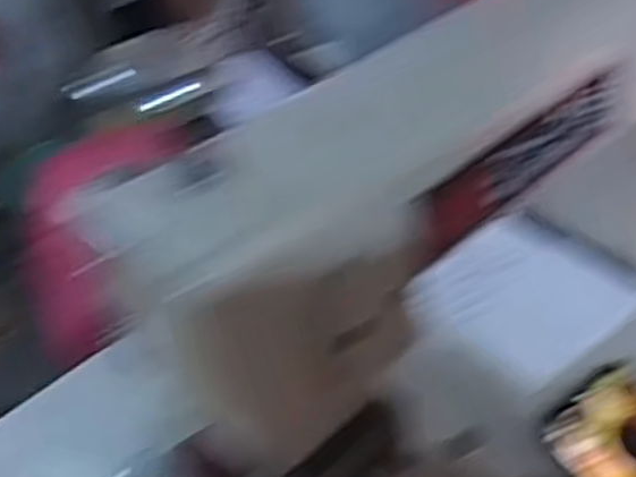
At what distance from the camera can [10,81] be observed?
5.809 feet

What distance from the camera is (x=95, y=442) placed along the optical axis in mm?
652

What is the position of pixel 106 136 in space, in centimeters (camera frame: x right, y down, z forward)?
(-36.0, -17.9, 159.9)

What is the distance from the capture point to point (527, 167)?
43.2 centimetres

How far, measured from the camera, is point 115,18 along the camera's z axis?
1848 mm

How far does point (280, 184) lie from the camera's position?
0.348m

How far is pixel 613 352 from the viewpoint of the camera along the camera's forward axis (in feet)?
1.983

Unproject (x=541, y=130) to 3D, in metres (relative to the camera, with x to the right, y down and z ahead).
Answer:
(0.120, -0.058, 0.433)

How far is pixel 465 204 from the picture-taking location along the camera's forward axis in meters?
0.399

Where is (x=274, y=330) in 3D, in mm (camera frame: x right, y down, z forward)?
(-16, 39, 363)

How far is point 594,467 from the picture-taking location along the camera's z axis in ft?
1.572

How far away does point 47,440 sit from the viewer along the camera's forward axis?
0.653 m
